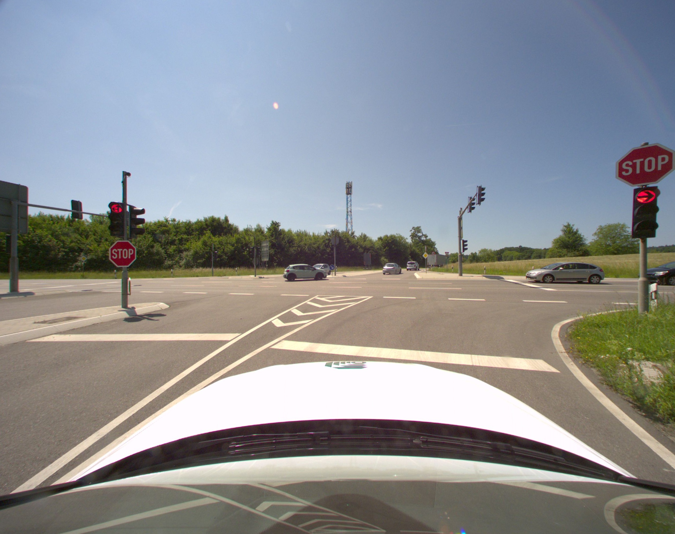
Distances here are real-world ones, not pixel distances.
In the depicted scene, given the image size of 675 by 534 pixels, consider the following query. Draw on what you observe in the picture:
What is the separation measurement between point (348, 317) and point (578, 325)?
565 cm

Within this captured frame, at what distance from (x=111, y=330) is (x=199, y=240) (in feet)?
172

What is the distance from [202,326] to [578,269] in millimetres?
22458

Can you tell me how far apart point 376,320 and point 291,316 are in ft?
8.36

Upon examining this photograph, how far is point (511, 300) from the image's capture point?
1050 centimetres

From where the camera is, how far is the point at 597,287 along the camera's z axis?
1477cm

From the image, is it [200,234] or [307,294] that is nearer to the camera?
[307,294]

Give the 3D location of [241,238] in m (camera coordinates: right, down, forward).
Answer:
(-20.35, -5.28, 51.06)

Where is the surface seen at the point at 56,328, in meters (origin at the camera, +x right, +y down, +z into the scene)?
(-6.92, 1.51, 6.11)

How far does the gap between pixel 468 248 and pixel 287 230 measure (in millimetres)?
47232

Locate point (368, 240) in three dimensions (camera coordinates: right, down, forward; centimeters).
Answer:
(793, -727, 7573)

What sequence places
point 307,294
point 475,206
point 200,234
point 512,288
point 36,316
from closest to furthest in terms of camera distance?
point 36,316 → point 307,294 → point 512,288 → point 475,206 → point 200,234

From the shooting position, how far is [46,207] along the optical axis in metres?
16.8

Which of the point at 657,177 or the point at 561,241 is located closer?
the point at 657,177

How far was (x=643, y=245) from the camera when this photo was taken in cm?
7574

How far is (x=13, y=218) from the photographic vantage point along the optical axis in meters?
15.4

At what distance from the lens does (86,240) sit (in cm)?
4590

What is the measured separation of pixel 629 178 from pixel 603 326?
11.7 feet

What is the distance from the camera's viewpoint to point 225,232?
187 ft

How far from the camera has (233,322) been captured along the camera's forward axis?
6.77 m

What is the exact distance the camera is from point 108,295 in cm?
1430

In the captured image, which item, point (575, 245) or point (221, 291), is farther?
point (575, 245)

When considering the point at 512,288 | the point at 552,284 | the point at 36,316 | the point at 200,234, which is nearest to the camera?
the point at 36,316
